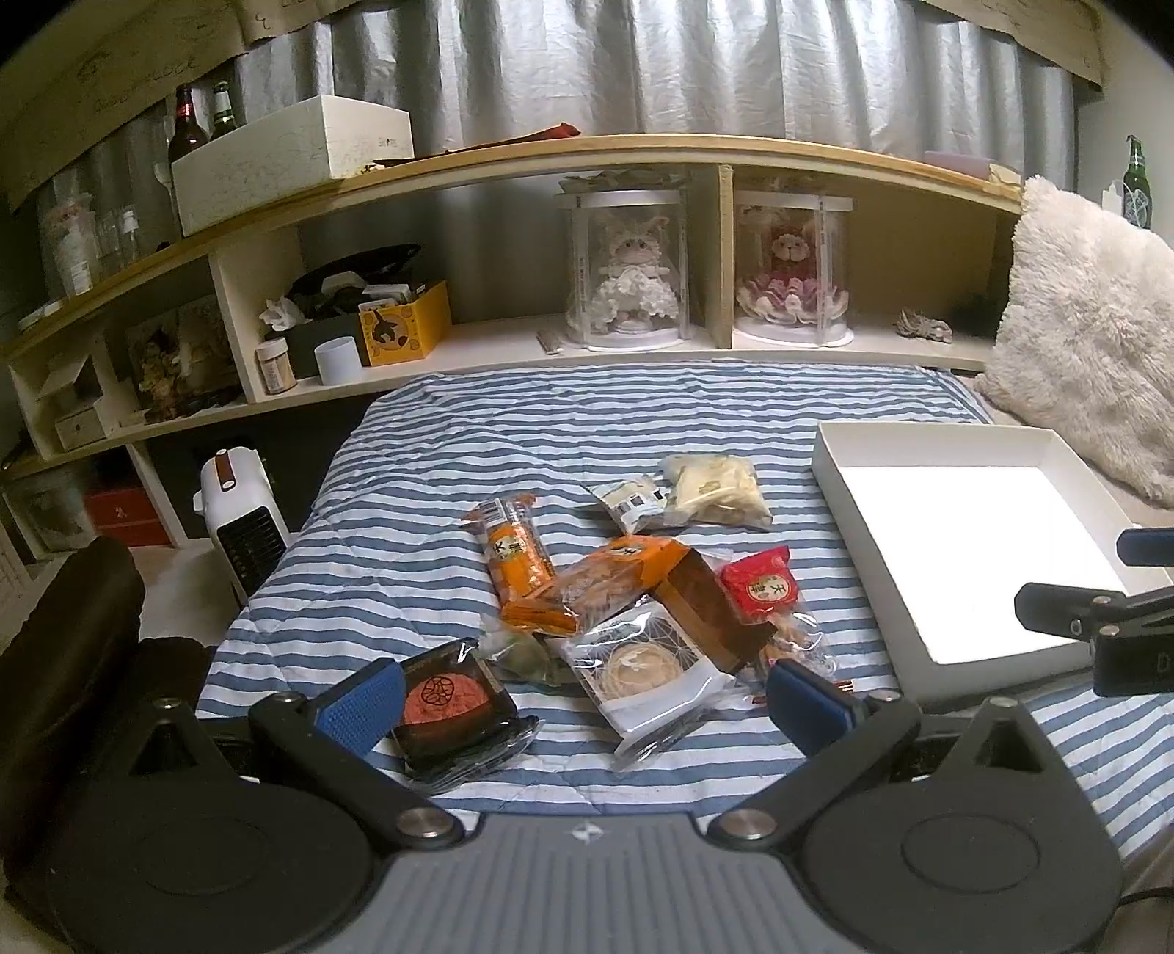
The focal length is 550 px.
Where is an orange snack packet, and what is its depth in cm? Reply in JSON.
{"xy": [613, 574], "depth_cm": 34.8}
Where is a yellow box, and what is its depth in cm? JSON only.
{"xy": [397, 332], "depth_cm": 73.5}
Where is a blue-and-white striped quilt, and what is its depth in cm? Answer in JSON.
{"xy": [385, 571], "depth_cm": 40.2}
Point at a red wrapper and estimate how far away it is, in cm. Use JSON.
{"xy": [760, 584], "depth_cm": 36.3}
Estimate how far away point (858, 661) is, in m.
0.338
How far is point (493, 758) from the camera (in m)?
0.280
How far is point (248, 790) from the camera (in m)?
0.059
